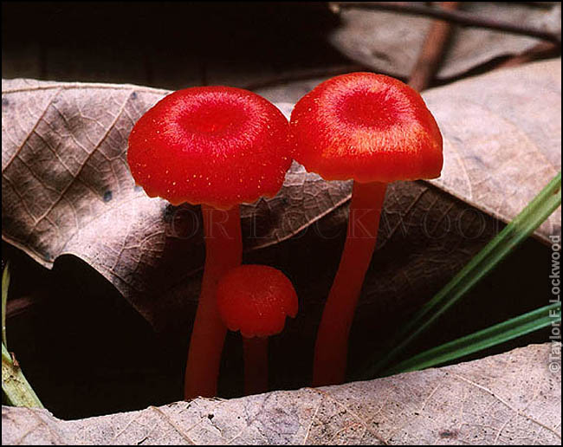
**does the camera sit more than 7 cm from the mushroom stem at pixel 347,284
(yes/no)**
yes

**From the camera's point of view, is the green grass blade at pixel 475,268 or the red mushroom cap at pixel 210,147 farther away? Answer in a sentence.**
That would be the green grass blade.

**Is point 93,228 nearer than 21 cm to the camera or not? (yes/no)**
yes

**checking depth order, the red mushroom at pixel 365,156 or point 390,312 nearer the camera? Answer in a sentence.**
It's the red mushroom at pixel 365,156.

